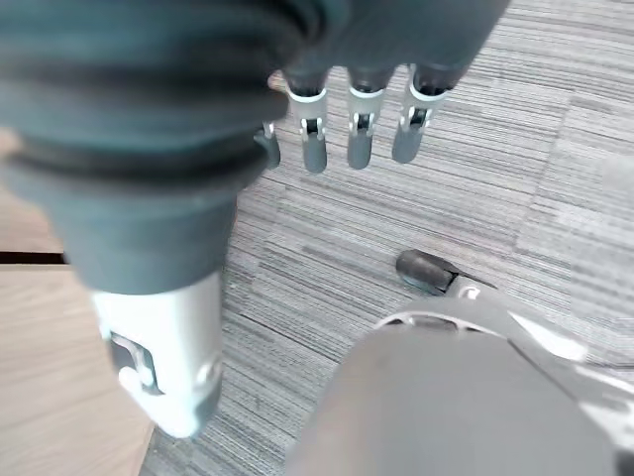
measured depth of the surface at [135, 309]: 74 millimetres
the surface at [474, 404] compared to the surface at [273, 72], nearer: the surface at [273, 72]
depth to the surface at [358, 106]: 159 millimetres
